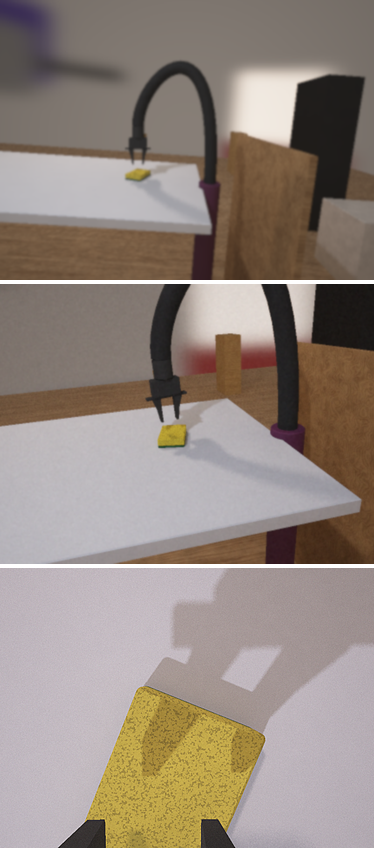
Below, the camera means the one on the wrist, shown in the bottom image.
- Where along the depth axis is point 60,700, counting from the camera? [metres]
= 0.158
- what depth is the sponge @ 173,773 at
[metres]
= 0.141
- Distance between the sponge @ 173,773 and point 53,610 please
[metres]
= 0.110
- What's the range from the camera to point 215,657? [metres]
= 0.161
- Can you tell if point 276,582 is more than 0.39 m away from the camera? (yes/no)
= no
